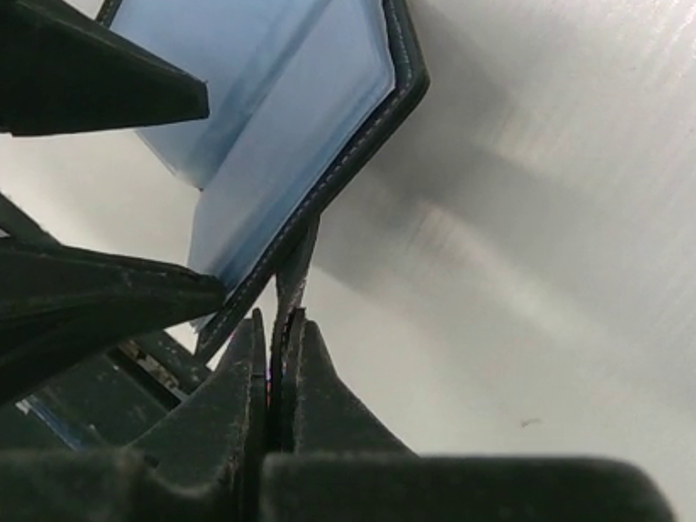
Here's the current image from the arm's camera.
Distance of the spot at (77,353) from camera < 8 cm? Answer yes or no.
no
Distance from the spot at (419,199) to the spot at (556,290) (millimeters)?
49 mm
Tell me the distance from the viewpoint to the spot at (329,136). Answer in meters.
0.156 m
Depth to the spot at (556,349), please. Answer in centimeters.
20.1 cm
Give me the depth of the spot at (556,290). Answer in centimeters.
19.6 cm
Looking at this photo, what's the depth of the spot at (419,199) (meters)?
0.208 m
